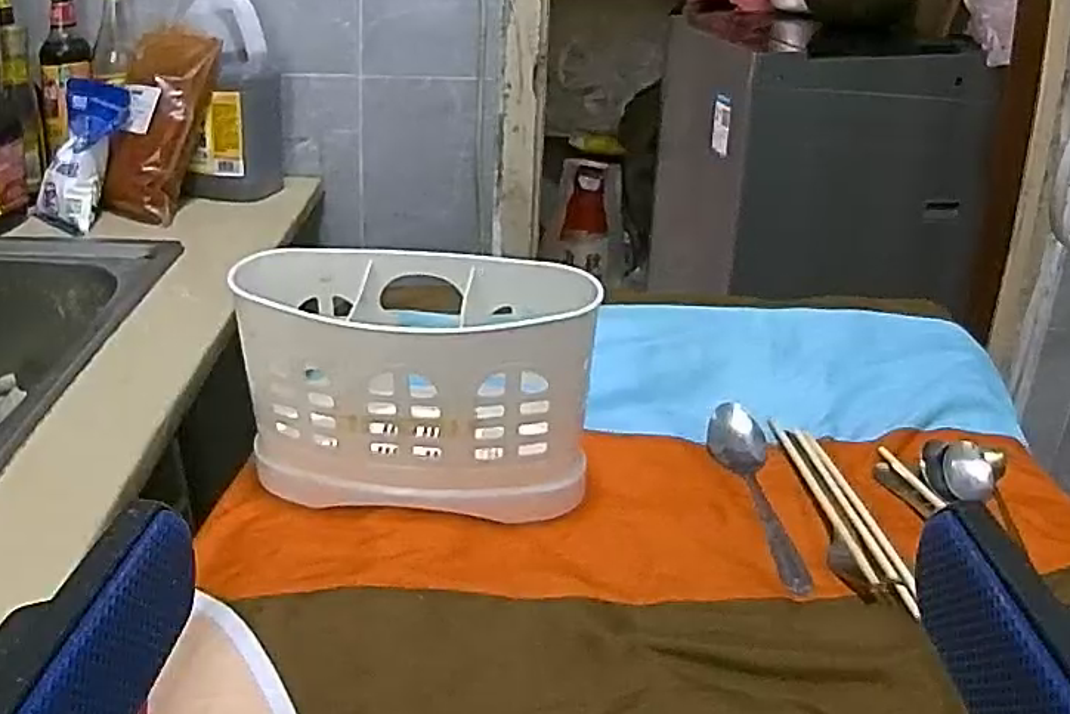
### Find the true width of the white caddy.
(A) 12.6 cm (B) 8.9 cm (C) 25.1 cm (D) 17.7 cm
D

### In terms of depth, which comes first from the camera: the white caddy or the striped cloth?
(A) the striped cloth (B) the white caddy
A

